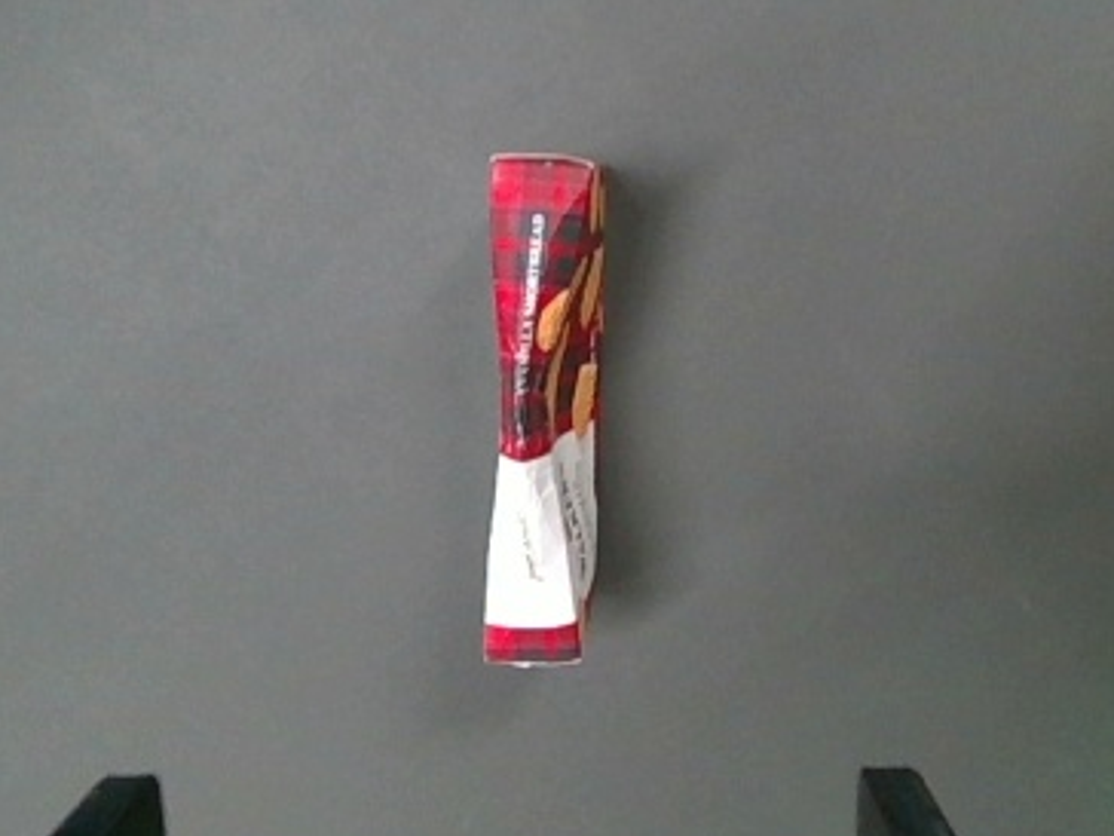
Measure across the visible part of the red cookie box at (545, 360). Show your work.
True size ≈ 21.1 cm
Opposite edges: (543, 663), (547, 154)
Apparent size = √((547 - 543)² + (663 - 154)²) = 509 px
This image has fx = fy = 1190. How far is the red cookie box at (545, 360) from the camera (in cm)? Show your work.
Distance from the camera = focal length × true size / apparent size = 1190 × 21.1 / 509 = 49.3 cm
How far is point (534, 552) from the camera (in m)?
0.49
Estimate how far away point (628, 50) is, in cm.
56.0
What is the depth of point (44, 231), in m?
0.58
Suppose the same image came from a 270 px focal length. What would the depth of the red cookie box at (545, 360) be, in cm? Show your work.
Distance from the camera = focal length × true size / apparent size = 270 × 21.1 / 509 = 11.2 cm
